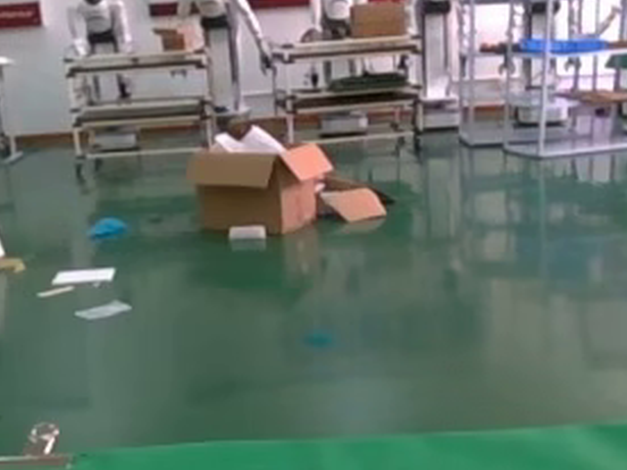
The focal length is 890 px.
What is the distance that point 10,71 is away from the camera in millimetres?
6799

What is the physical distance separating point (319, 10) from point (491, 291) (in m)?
3.764

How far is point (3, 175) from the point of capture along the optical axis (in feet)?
20.379

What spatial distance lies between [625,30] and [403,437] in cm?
643.2

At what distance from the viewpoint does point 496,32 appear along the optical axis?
6.901m

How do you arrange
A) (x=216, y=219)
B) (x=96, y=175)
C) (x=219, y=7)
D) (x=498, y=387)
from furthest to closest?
(x=219, y=7) → (x=96, y=175) → (x=216, y=219) → (x=498, y=387)

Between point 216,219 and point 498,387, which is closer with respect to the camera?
point 498,387

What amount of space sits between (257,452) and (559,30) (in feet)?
21.097

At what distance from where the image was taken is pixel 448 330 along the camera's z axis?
334.1cm

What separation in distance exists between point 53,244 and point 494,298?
7.472 feet

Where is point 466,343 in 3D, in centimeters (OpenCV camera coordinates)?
(55.0, 39.6, 321.5)

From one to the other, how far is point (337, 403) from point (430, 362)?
0.456 meters

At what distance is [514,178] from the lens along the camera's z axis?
572.4cm

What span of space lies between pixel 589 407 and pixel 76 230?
3.081 m

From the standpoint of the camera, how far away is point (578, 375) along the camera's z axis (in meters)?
2.928

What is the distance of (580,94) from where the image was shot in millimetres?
6494

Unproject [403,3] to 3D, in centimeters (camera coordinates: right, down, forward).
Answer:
(67.3, -174.3, 688.8)

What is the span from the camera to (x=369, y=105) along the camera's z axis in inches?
258.81

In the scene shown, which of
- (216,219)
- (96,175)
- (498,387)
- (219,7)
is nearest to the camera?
(498,387)

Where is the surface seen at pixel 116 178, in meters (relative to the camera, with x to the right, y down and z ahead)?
(-1.337, -0.380, 6.051)

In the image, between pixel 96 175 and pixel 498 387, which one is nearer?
pixel 498 387

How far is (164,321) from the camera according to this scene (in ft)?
11.380
